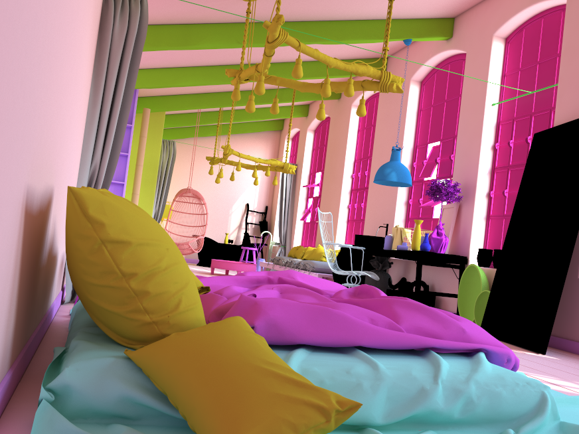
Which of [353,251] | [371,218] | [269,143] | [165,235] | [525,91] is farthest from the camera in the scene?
[269,143]

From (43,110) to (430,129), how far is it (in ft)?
24.6

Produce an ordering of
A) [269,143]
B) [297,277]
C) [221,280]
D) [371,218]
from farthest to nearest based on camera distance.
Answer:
1. [269,143]
2. [371,218]
3. [297,277]
4. [221,280]

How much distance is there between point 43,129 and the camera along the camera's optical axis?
2.14m

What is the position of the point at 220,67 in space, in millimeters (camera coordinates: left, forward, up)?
(1069, 9260, 2333)

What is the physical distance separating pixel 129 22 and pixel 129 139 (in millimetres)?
4776

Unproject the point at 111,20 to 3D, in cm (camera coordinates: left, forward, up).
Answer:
(154, 516, 170)

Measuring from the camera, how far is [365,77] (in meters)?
11.0

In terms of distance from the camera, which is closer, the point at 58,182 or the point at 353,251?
the point at 58,182

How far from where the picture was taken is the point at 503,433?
7.42 feet

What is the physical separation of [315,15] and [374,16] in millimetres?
872

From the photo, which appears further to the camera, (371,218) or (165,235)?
(371,218)

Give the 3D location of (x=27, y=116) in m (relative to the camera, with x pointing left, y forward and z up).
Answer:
(0.75, 1.72, 0.29)

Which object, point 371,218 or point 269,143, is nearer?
point 371,218

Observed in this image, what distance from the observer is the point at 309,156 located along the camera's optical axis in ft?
45.7

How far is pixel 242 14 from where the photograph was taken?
23.0 ft

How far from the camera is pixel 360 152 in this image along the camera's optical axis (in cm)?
1126

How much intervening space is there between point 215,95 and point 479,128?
18.5 ft

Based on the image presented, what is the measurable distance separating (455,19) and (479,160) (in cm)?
227

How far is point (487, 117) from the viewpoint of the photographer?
7244mm

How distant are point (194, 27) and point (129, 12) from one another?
6.36 feet

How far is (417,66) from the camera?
9.07 m

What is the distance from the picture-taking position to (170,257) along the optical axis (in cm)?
222
